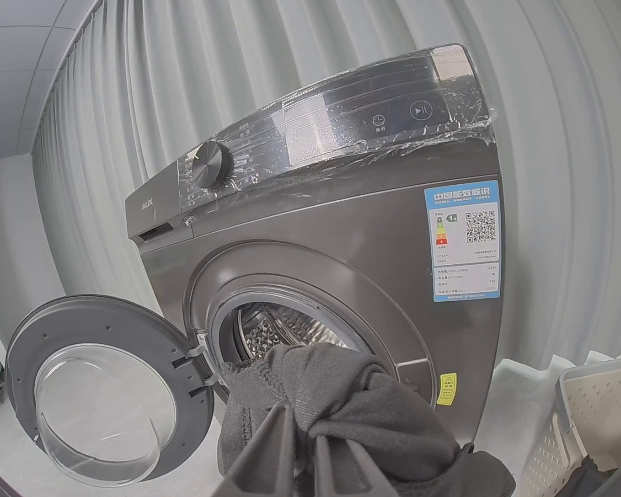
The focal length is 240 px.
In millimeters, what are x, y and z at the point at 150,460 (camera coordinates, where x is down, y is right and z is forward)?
(442, -341, 318)

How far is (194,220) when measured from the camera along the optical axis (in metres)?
0.32

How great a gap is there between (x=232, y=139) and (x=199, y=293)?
0.26 metres

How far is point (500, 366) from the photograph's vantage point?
72.9cm

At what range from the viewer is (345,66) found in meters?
0.67

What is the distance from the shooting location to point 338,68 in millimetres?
665

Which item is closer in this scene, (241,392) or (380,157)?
(241,392)

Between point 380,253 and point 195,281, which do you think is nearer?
point 380,253

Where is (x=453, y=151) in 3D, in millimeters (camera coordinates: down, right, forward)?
(-85, 122, 182)

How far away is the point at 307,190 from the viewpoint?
0.24 m

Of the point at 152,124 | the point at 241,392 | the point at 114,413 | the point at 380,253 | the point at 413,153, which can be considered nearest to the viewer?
the point at 241,392

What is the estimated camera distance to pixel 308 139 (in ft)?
0.75

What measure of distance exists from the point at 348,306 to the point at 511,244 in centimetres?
70.2

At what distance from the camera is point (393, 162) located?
0.675ft

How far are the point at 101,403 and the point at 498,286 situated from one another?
2.122ft

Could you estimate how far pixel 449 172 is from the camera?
0.622ft

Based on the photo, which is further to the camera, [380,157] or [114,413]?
[114,413]

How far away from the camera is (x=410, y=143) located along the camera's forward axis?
0.619 feet

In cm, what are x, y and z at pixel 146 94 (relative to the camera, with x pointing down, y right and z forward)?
(-83.0, -83.5, 97.1)

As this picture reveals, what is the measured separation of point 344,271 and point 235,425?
0.19 m

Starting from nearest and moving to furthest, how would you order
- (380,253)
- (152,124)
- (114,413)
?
(380,253) < (114,413) < (152,124)

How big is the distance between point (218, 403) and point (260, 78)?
1.02 metres

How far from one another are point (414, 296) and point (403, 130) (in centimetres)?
15.8
